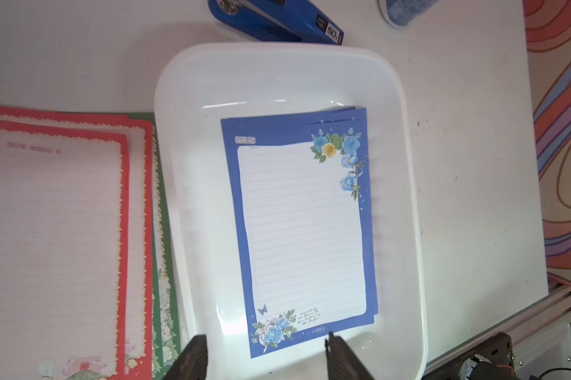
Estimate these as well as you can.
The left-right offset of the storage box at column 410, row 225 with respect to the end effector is one hundred seventy-five millimetres to the right.
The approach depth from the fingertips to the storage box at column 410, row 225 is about one hundred ninety-one millimetres.
